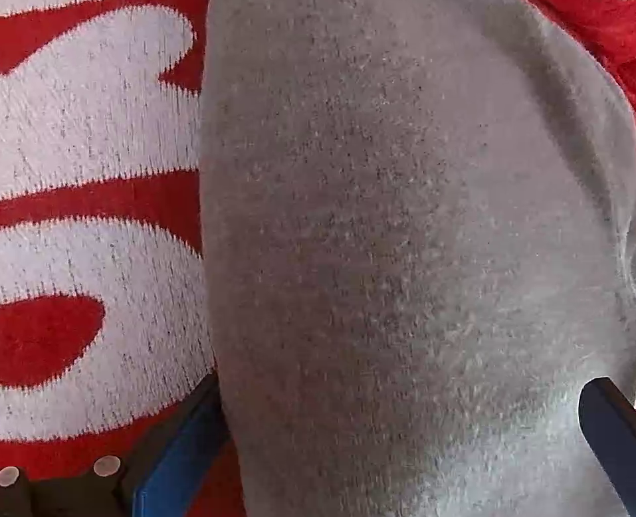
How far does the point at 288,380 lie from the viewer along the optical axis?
3.41 inches

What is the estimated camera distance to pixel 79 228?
102 millimetres

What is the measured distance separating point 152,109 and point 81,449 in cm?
10.1

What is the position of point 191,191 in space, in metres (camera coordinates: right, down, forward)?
(-0.038, -0.019, 0.117)

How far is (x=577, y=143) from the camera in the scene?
0.13 metres

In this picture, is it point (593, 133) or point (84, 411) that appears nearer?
point (84, 411)

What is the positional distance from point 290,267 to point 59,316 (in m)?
0.07

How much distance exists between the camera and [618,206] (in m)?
0.14

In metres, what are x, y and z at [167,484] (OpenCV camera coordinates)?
(-0.036, 0.050, 0.078)

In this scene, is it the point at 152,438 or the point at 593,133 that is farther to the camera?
the point at 593,133

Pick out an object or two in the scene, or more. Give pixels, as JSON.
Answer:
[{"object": "fuzzy grey folded garment", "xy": [417, 232]}]

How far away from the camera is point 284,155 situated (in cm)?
9.0

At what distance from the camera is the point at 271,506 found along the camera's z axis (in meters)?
0.09

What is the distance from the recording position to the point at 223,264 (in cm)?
9.3

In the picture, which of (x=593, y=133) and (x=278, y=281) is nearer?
(x=278, y=281)

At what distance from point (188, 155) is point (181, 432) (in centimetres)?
7.7

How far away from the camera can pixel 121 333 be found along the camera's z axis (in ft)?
0.34

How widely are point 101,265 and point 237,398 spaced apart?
5.3 cm
